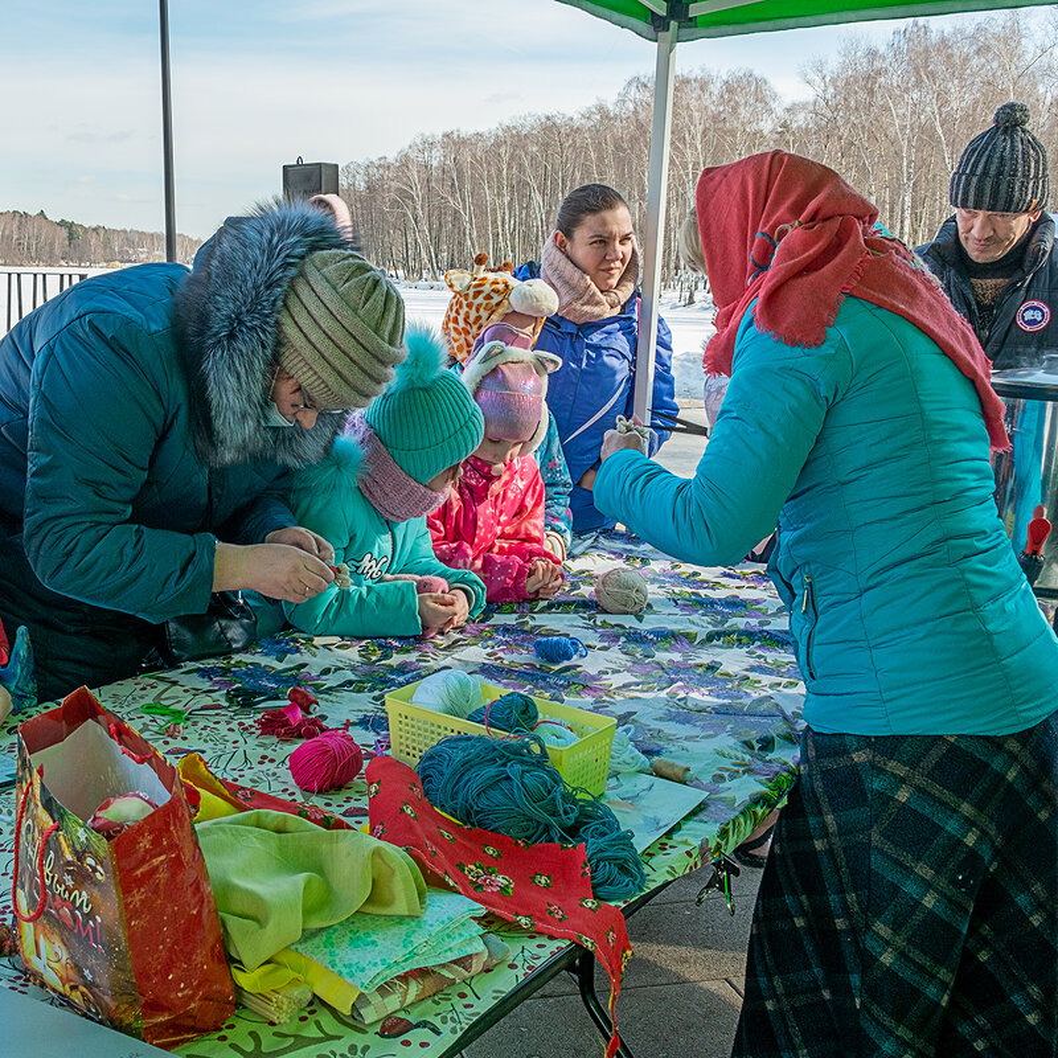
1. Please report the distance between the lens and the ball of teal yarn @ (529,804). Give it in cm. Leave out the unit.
185.9
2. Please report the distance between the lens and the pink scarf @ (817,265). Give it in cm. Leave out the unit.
202.3
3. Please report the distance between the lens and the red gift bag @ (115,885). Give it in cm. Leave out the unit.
153.2
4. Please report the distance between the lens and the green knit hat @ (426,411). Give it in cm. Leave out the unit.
275.1
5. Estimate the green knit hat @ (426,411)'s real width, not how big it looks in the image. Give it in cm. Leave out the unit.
20.6
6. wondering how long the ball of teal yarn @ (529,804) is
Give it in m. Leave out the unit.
0.302
